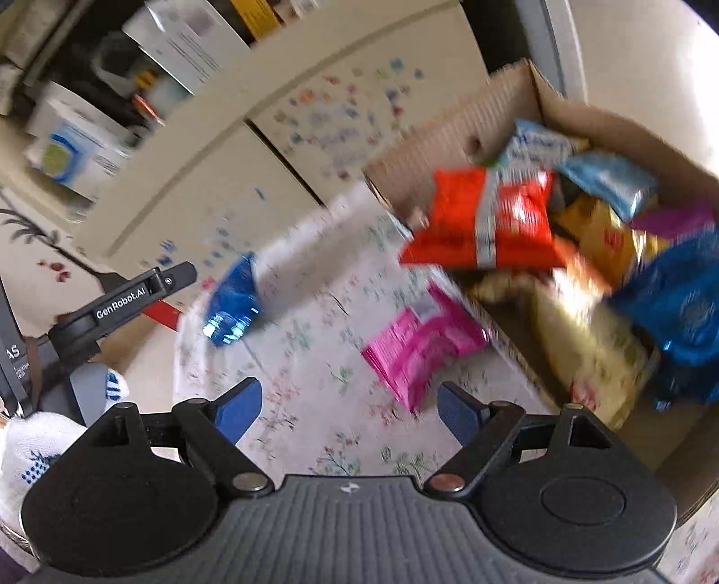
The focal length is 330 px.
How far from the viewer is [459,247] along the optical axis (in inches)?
6.85

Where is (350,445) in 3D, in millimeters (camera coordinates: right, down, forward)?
(1, 104, 237)

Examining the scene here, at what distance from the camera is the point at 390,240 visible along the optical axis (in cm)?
31.5

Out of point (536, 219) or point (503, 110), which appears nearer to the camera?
point (536, 219)

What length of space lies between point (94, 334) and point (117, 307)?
23mm

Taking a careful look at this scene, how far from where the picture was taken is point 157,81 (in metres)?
0.260

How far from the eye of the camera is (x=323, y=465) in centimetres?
23.9

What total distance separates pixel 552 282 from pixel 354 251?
21.4 centimetres

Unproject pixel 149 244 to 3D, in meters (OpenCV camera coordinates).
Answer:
(-0.256, -0.080, 0.368)

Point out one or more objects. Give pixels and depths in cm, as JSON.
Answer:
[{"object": "cardboard box", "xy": [454, 121], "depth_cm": 23.1}, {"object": "pink snack packet", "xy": [420, 344], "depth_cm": 20.9}]

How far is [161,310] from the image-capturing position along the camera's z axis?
26.62 inches

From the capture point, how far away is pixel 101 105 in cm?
28.1

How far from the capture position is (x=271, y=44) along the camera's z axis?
0.791 ft

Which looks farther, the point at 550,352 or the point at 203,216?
the point at 203,216

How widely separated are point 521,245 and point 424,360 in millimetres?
94

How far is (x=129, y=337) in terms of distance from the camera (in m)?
1.128

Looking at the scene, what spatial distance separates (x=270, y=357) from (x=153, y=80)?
0.338 m

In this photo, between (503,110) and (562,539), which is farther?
(503,110)
